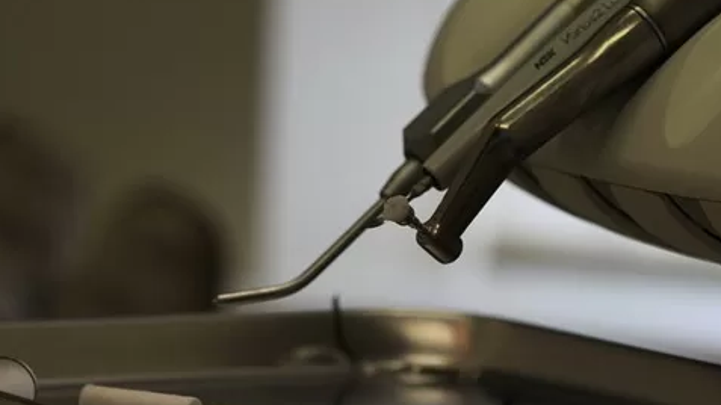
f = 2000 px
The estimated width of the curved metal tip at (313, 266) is 0.5 cm.
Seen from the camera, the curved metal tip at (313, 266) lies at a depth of 63.0 cm.
